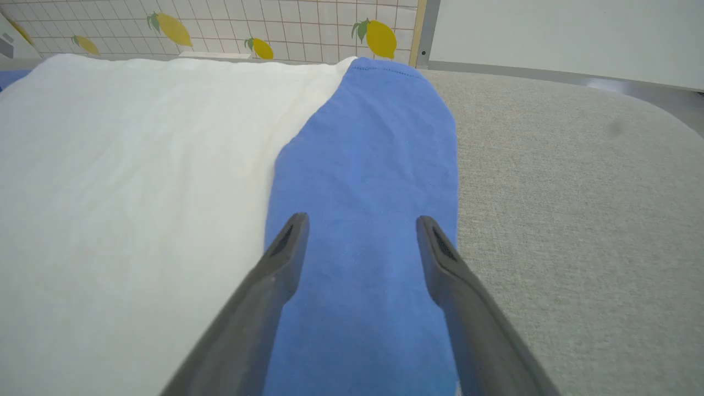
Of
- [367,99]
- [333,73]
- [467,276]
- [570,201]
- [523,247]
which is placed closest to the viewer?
[467,276]

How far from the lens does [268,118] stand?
0.212m

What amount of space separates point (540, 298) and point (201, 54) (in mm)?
973

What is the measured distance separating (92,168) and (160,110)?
0.228ft

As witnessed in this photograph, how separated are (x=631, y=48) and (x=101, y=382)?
1.294 meters

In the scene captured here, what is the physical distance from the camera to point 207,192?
162 mm

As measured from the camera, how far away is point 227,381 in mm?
52

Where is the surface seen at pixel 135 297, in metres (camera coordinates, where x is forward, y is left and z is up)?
(0.124, 0.102, -0.047)

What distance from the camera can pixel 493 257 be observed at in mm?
142

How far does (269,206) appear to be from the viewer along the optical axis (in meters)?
0.153

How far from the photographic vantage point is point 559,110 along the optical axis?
24.2 centimetres

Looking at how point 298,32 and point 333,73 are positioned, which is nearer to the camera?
point 333,73

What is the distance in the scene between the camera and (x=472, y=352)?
0.061 metres

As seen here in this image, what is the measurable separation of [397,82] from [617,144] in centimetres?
18.8

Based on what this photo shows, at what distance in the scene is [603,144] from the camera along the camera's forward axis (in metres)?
0.212

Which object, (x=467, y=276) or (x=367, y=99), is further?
(x=367, y=99)

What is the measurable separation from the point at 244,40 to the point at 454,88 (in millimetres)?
728

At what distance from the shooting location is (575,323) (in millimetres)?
124

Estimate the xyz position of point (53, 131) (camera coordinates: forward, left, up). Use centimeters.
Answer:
(20.2, 23.7, 5.3)

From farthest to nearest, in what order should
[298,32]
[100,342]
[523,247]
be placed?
[298,32]
[523,247]
[100,342]

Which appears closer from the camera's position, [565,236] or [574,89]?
[565,236]

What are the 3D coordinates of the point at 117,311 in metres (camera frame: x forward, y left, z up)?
(0.121, 0.108, -0.052)

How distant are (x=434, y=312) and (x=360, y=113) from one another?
0.152 m
